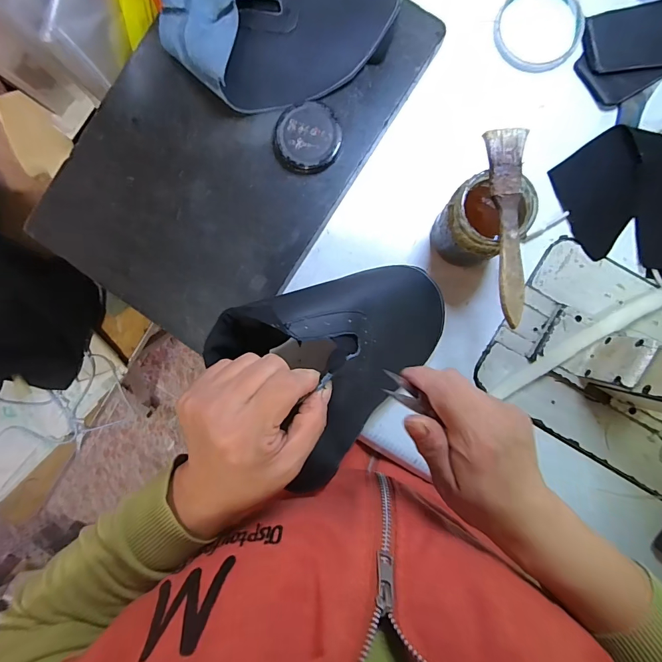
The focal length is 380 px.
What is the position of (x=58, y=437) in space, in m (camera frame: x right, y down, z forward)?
(-0.461, 0.180, 0.638)

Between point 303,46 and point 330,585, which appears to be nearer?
point 330,585

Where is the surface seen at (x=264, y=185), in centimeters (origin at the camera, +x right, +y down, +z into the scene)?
(-6.6, -14.5, 37.4)

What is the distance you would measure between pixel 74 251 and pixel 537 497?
458mm

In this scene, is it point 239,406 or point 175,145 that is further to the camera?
point 175,145

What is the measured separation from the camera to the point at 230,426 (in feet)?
0.643

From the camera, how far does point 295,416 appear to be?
0.755ft

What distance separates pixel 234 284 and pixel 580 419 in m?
0.369

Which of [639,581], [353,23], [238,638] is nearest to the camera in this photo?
[238,638]

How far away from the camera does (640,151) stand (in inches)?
13.84

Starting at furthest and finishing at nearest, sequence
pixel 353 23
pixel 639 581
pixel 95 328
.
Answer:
pixel 95 328 → pixel 353 23 → pixel 639 581

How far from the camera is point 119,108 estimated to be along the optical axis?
1.284 ft

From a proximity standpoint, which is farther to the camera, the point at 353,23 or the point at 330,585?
the point at 353,23

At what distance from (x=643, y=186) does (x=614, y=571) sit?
1.105ft

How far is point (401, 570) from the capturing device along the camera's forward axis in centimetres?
21.5

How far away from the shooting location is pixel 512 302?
0.277m

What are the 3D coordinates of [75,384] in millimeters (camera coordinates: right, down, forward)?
(-422, 88, 623)

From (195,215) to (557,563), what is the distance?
404 mm

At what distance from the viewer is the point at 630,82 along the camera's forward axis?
1.212 ft

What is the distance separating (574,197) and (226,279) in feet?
1.166

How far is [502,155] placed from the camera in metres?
0.277

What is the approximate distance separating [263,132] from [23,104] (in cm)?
58.5

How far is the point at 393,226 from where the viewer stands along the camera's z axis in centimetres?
39.3
